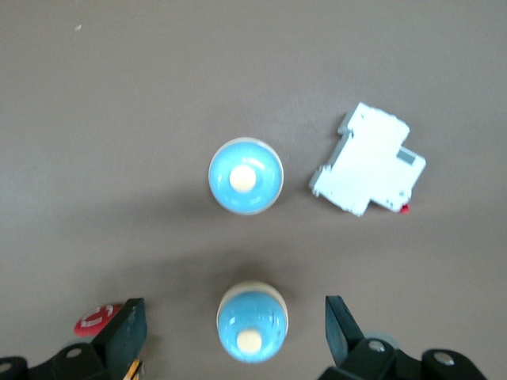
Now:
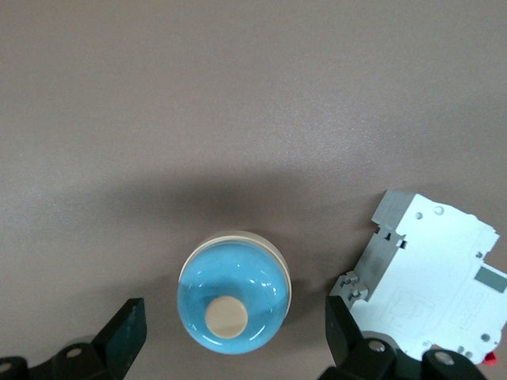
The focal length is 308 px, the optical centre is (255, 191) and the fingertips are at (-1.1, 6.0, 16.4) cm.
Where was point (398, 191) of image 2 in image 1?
[352, 108]
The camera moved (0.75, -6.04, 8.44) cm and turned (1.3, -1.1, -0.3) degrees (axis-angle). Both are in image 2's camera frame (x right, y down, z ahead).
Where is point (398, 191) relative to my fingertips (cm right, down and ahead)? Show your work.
In image 1: (352, 108)
Lens distortion: small
With the camera's turn undone = (352, 108) rotated by (-1.3, 1.1, 0.3) degrees = (358, 115)
Parallax in y = 115 - 191 = -76 px
Pixels from centre = 115 - 191 = -76 px
Depth = (focal length * move down - pixels from centre * move ahead) / parallax = (308 * (-6.04) - (-76) * 8.44) / (-76) = (-1860.32 - (-641.44)) / (-76) = -1218.88 / (-76) = 16.0 cm
Right of the camera = (x - centre x) * depth / focal length = (398 - 255) * 16.0 / 308 = 7.4 cm
Down from the camera = (y - centre y) * depth / focal length = (191 - 191) * 16.0 / 308 = 0.0 cm
From the fingertips = (right, down, depth) - fingertips = (7.4, 0.0, 16.0) - (-1.1, 6.0, 16.4) = (8.5, -6.0, -0.4) cm
Between the fingers? no
